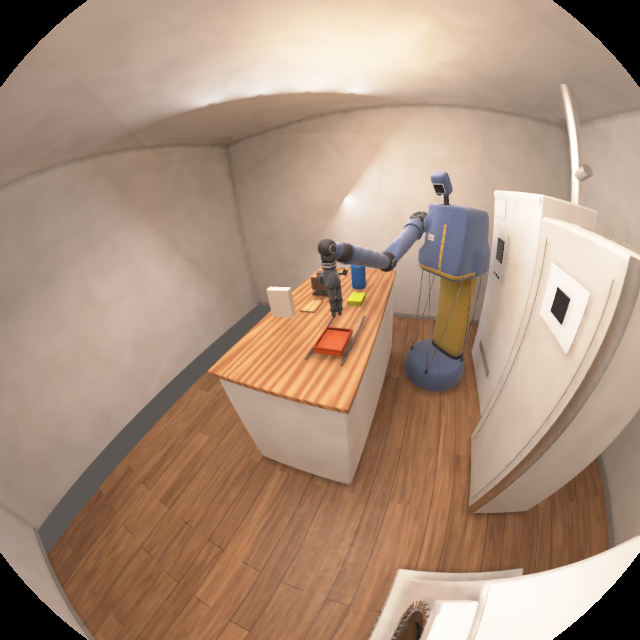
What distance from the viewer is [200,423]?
5.778 feet

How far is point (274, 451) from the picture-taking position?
4.375ft

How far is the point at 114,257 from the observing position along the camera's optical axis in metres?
1.55

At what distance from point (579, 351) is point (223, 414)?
2.29 meters

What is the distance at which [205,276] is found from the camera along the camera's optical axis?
2.66 m

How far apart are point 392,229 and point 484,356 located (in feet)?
5.26

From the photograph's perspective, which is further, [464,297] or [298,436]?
[464,297]

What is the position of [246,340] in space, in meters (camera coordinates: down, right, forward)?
(0.112, -0.402, 1.260)

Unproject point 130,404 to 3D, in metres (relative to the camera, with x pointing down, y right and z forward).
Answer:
(0.855, -1.917, 1.770)

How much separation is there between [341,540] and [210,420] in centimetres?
142.3

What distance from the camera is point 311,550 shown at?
34.55 inches

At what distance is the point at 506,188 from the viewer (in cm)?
163.5

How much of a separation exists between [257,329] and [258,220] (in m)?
2.17

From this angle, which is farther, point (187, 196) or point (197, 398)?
point (187, 196)

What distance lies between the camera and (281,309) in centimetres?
123.9

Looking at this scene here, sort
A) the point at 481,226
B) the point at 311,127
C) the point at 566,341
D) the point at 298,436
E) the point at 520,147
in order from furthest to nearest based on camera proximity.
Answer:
the point at 311,127 → the point at 520,147 → the point at 481,226 → the point at 298,436 → the point at 566,341

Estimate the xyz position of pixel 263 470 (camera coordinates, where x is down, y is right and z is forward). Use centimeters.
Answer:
(103.1, -38.7, 137.8)

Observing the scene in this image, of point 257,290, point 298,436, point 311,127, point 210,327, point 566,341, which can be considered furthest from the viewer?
point 257,290

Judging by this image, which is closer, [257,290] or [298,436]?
[298,436]

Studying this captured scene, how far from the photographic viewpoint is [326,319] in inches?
53.24

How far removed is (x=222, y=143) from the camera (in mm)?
2338

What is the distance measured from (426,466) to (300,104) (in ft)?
10.29

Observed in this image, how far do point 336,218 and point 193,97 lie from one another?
1.96m
